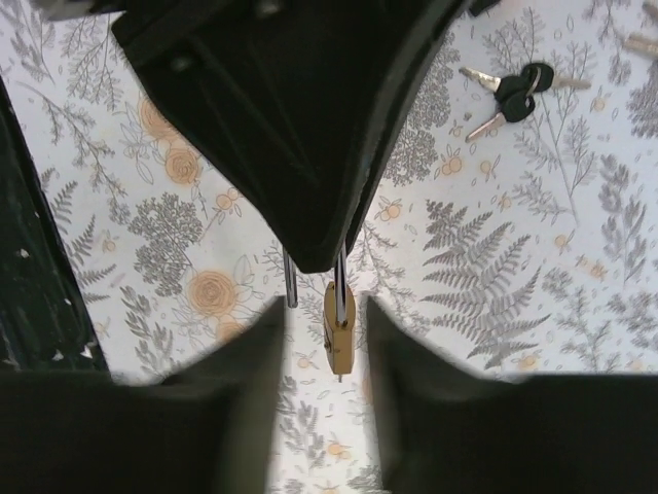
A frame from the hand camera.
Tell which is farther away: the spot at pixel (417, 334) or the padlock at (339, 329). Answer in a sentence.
That's the spot at pixel (417, 334).
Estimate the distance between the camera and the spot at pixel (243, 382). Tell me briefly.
Estimated at 71 mm.
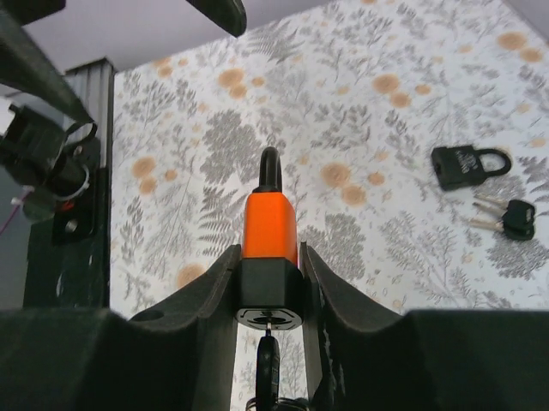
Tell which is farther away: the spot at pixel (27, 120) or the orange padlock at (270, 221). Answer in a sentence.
That's the spot at pixel (27, 120).
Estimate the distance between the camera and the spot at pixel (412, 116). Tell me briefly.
Estimated at 485 mm.
